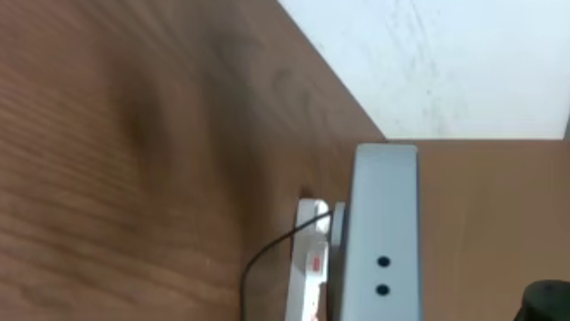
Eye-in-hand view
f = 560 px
Comparing how far the point at x=284, y=290 and the point at x=332, y=140 are from the camera, the farther is the point at x=332, y=140.
The estimated depth of the point at x=272, y=9 from the camera is 66.7 centimeters.
Between the point at x=158, y=314 and the point at x=57, y=80, the more distant from the lens is the point at x=158, y=314.
Looking through the camera, the point at x=28, y=244 is about 36.0 centimeters away.
From the viewpoint of this photo, the point at x=19, y=276 is 35.4 centimeters away.
